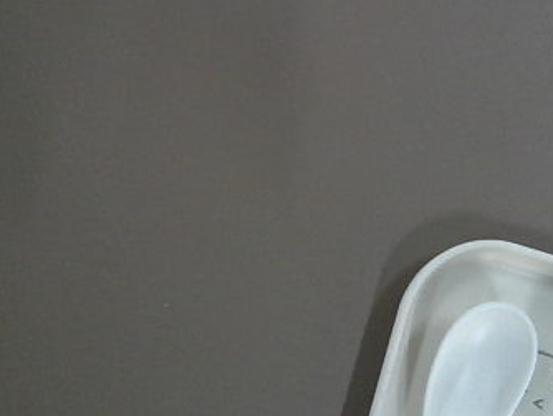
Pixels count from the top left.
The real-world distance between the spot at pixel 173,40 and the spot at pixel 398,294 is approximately 0.12m.
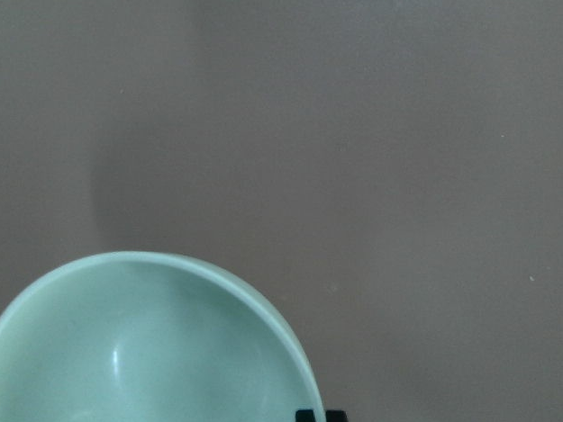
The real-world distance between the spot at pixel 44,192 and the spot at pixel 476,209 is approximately 0.30m.
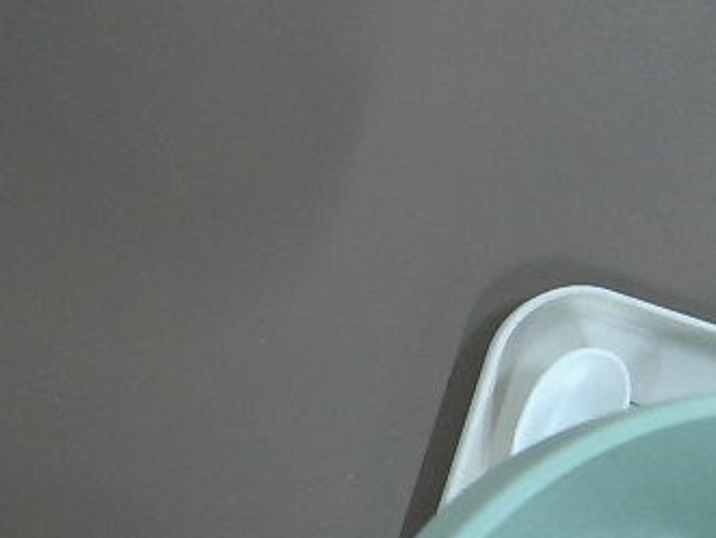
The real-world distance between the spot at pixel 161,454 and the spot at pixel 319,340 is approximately 0.07m.
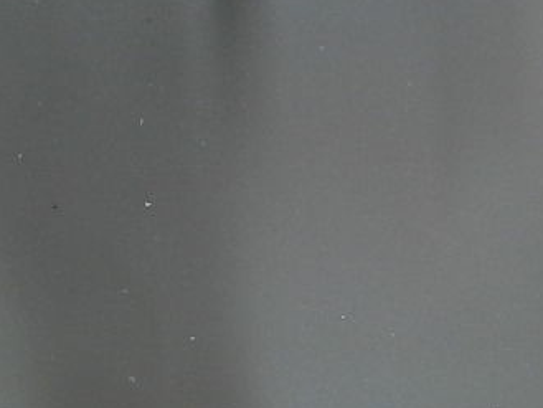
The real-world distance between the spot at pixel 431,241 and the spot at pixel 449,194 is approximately 0.02m.
